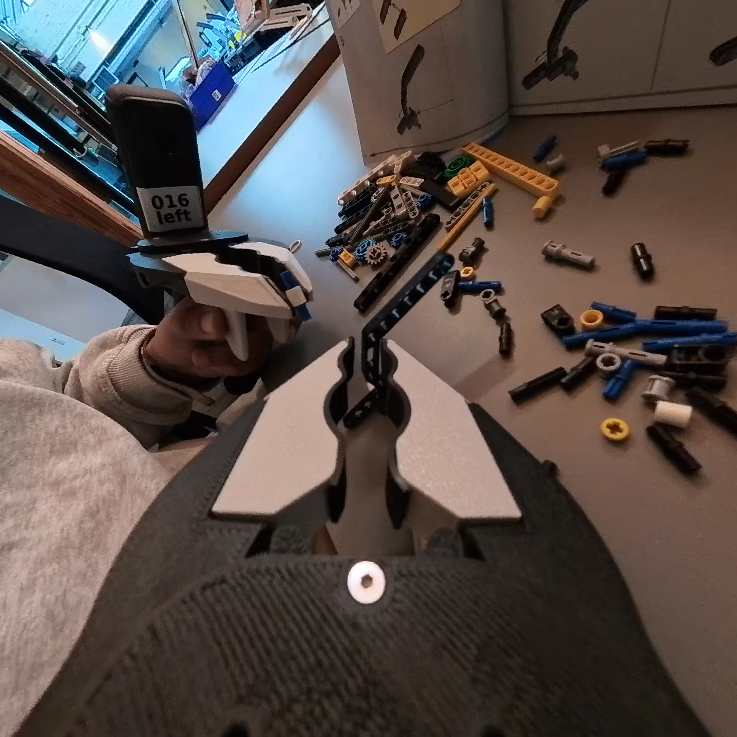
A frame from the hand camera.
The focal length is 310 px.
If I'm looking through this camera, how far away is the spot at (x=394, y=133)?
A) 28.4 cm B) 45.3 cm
A) 28.4 cm
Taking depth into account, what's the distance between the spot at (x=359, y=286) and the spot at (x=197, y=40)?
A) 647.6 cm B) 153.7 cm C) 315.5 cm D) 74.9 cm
A) 647.6 cm
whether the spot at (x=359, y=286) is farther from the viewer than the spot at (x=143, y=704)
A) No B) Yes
B) Yes
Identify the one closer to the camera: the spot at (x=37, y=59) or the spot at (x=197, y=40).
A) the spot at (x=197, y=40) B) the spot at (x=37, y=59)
B) the spot at (x=37, y=59)
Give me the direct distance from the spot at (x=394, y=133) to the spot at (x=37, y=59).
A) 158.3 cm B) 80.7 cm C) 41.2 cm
A) 158.3 cm
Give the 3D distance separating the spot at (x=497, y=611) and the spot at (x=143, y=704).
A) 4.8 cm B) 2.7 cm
A) 4.8 cm
